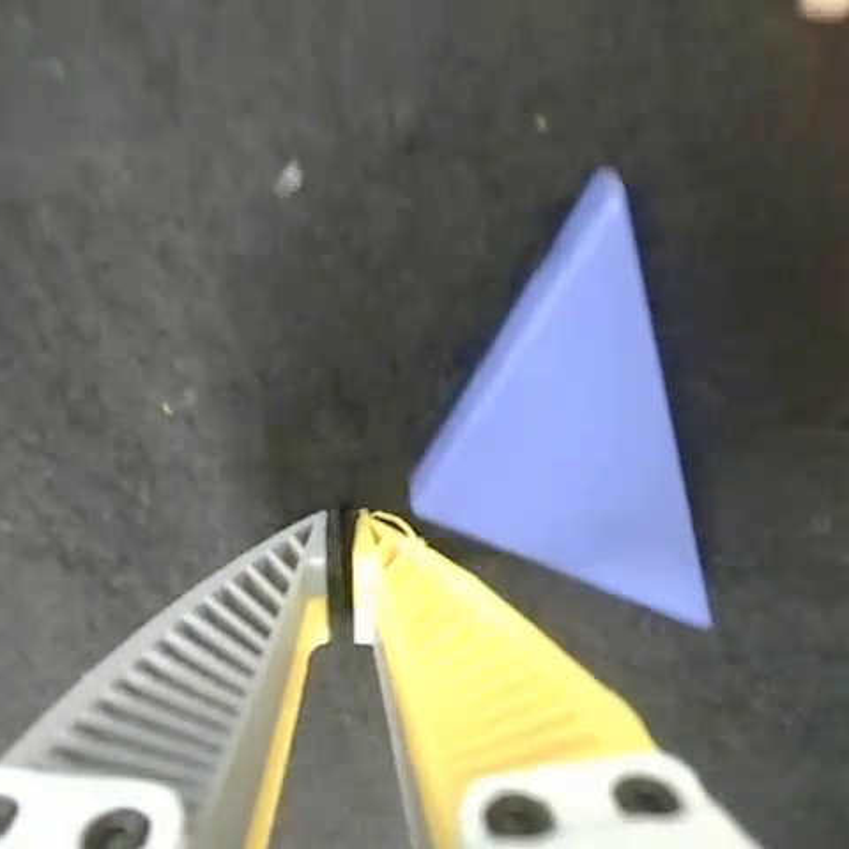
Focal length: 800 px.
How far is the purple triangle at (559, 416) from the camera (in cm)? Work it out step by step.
Physical size ≈ 3.1 cm
Edge pixels: (432, 442), (665, 396)
Size in the image = √((665 − 432)² + (442 − 396)²) = 237 px
Depth = focal length × physical size / size in the image = 800 × 3.1 / 237 = 10.5 cm
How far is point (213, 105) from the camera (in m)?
0.088
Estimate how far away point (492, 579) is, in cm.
12.2
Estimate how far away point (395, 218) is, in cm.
9.5
